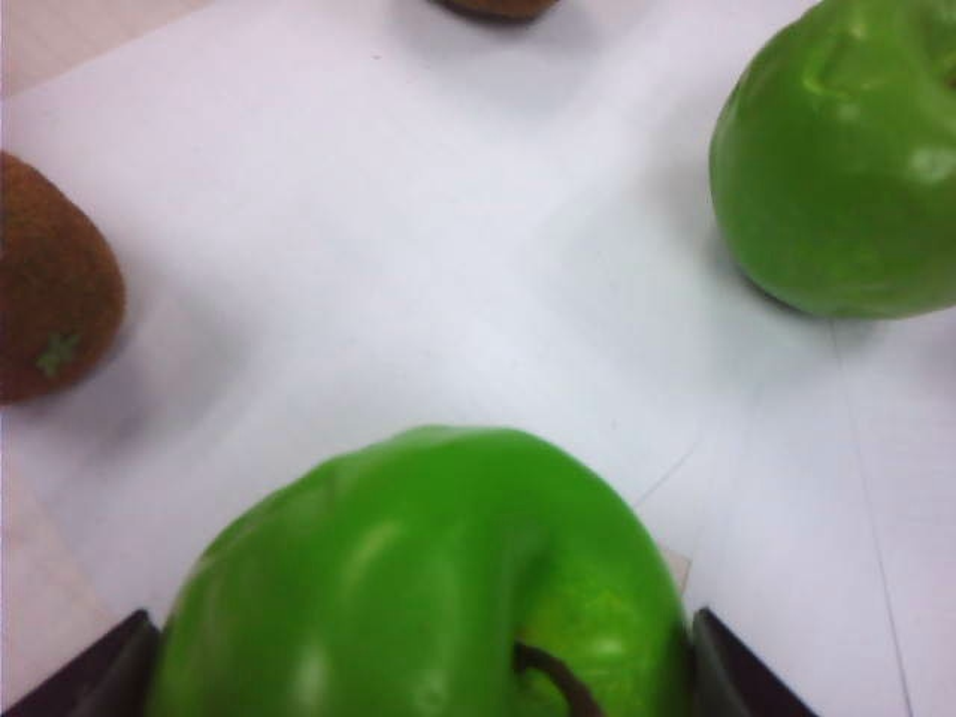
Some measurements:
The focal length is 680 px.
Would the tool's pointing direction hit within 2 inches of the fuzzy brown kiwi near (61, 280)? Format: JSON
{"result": false}

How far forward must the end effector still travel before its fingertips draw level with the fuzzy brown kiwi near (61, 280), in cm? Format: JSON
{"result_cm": 6.0}

